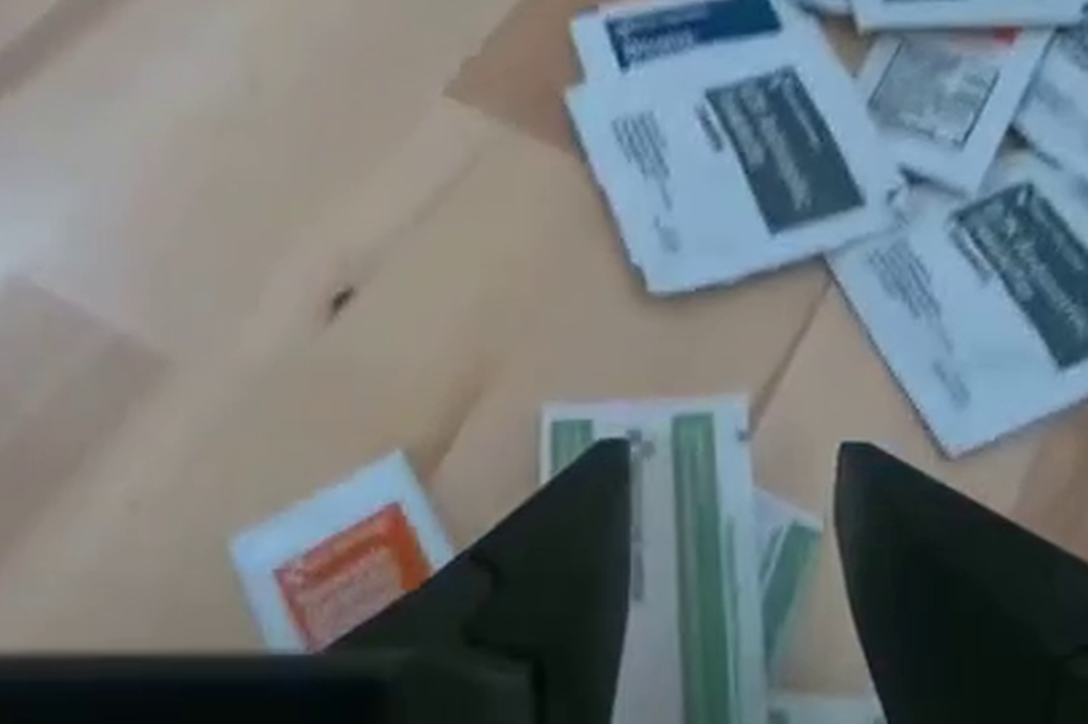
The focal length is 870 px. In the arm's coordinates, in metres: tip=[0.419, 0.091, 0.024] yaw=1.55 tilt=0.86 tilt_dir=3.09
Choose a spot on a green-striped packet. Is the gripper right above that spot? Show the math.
Green-striped packet: pixel (680, 551)
Where the gripper would land: (712, 544)
Offset right in the picture ≈ -0.006 m
Offset up in the picture ≈ -0.001 m
Picture right, in the arm's axes = (cos(yaw), sin(yaw)) = (cos(1.55), sin(1.55)) = (0.021, 1.000)
Picture up, in the arm's axes = (-sin(yaw), cos(yaw)) = (-1.000, 0.021)
Move = offset right × picture right + offset up × picture up = -0.006 × (0.021, 1.000) + (-0.001) × (-1.000, 0.021) = (0.001, -0.006) m
Target = tip + move = (0.419, 0.091) + (0.001, -0.006) = (0.420, 0.085) m
Distance to move = √(0.001² + (-0.006)²) = 0.006 m
Lined up (within 0.02 m)? 0.006 < 0.02, so yes
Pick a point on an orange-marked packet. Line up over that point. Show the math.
Orange-marked packet: pixel (346, 551)
Where the gripper would land: (712, 544)
Offset right in the picture ≈ -0.059 m
Offset up in the picture ≈ -0.001 m
Picture right, in the arm's axes = (cos(yaw), sin(yaw)) = (cos(1.55), sin(1.55)) = (0.021, 1.000)
Picture up, in the arm's axes = (-sin(yaw), cos(yaw)) = (-1.000, 0.021)
Move = offset right × picture right + offset up × picture up = -0.059 × (0.021, 1.000) + (-0.001) × (-1.000, 0.021) = (0.000, -0.059) m
Target = tip + move = (0.419, 0.091) + (0.000, -0.059) = (0.419, 0.032) m
Distance to move = √(0.000² + (-0.059)²) = 0.059 m
Lined up before the move (within 0.02 m)? 0.059 ≥ 0.02, so no
